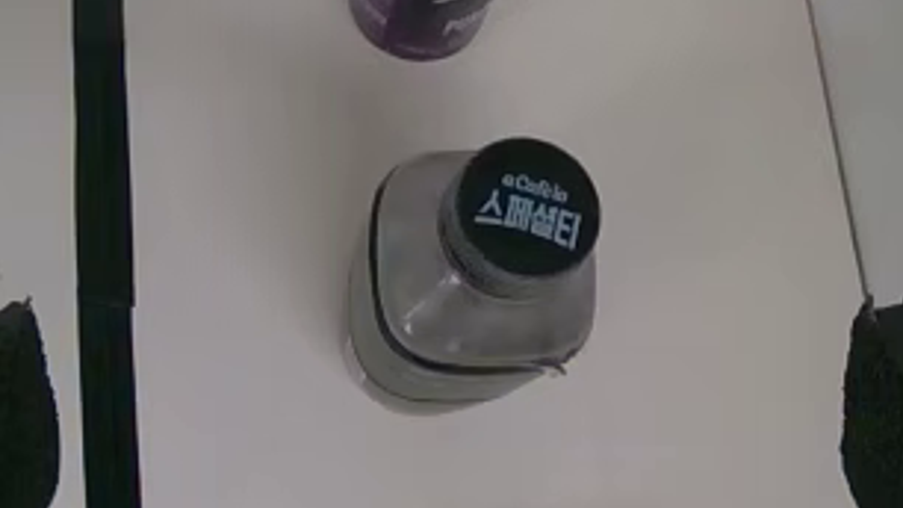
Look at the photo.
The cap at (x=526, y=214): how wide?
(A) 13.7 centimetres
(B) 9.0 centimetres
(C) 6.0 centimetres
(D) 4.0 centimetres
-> (D) 4.0 centimetres
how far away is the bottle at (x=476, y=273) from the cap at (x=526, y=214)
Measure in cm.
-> 2.0 centimetres
